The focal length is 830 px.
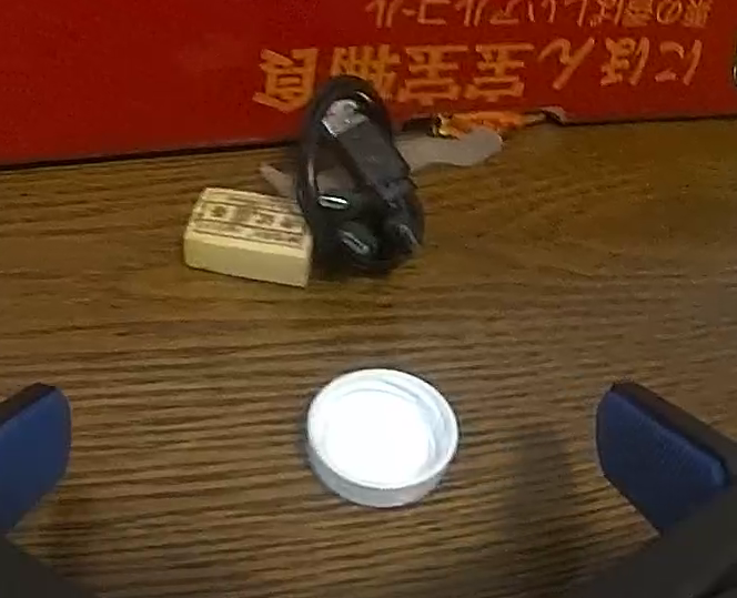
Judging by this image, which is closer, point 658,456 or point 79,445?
point 658,456

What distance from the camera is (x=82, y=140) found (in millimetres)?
227

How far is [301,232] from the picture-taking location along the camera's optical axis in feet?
0.67

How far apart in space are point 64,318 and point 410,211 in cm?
9.4

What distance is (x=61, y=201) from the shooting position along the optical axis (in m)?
0.22

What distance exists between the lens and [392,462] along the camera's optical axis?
0.16m

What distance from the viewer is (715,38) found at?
0.26 m

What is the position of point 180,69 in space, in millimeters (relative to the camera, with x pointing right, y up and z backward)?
(-52, 63, -218)

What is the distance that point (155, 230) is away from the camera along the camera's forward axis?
8.59 inches

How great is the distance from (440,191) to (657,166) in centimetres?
8.1

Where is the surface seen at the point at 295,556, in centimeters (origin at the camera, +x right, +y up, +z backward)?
(-1.4, -5.0, -15.5)

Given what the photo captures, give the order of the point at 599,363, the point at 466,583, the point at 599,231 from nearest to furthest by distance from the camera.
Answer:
the point at 466,583 → the point at 599,363 → the point at 599,231

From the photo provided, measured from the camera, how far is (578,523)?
165mm

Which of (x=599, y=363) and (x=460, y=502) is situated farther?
(x=599, y=363)

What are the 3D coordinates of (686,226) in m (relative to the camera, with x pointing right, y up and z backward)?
(0.099, 0.020, -0.243)

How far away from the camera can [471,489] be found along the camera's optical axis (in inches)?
6.69

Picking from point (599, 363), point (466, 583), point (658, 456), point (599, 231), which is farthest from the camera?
point (599, 231)

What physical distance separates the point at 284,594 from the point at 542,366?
84mm

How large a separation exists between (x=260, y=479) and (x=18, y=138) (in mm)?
126

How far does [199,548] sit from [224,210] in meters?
0.09

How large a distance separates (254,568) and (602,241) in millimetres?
139

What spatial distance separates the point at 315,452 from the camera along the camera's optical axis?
0.16 m
